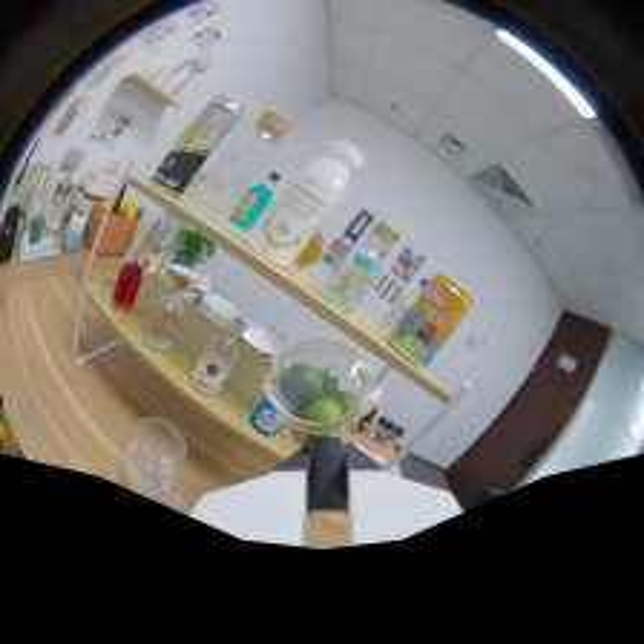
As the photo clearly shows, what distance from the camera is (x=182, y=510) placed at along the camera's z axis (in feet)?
0.745

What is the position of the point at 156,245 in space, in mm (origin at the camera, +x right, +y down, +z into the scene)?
(-532, -251, 651)

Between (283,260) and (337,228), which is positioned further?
(337,228)

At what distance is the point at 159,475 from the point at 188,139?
0.370 metres

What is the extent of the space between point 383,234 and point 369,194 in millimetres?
1944

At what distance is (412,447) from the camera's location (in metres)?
0.244

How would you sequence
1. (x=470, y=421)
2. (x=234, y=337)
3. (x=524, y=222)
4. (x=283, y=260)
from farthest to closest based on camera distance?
1. (x=470, y=421)
2. (x=524, y=222)
3. (x=234, y=337)
4. (x=283, y=260)

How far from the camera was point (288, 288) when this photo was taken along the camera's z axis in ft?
0.714

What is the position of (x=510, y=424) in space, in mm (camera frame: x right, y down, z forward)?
(2116, 1130, 2046)

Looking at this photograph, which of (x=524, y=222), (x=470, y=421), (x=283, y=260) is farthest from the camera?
(x=470, y=421)

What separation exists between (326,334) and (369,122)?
2038mm

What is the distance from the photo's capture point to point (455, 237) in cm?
191.5

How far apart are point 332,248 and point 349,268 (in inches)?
72.34

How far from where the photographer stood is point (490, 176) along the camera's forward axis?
4.799 feet

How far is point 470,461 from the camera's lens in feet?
7.291

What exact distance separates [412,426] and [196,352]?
2.509 m

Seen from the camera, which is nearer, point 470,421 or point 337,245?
point 337,245

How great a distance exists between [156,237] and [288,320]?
1.540 meters

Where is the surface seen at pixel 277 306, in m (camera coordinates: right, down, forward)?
(-0.379, -0.149, 2.105)

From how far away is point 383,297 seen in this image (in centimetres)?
205.4

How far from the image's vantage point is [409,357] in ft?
0.797

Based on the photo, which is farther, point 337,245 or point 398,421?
point 398,421

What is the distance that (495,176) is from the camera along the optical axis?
4.599ft
